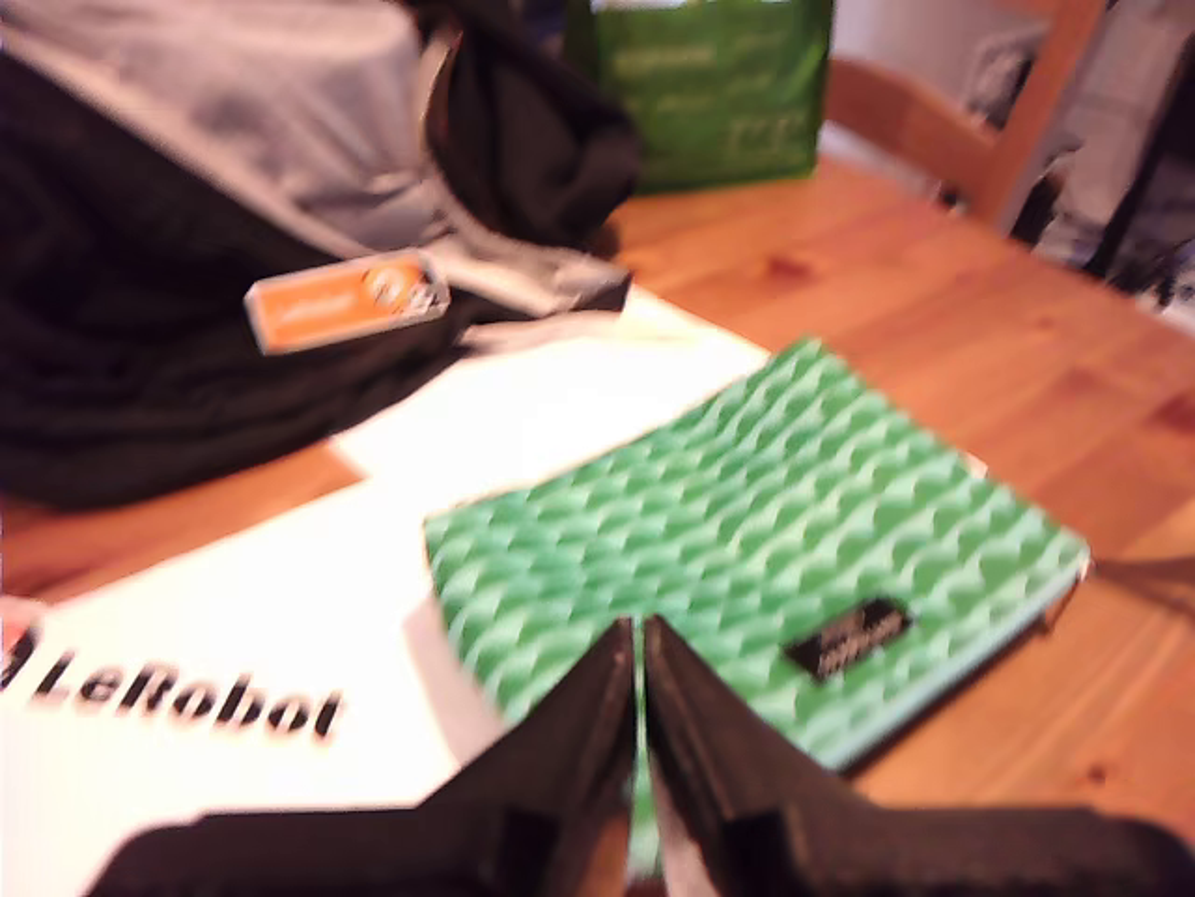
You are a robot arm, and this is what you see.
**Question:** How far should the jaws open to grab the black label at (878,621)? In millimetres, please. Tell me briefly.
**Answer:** To grasp the black label at (878,621), the gripper must open about 15 mm.

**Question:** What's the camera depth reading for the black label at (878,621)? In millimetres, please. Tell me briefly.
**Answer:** Measured from the camera, the black label at (878,621) is 288 mm away.

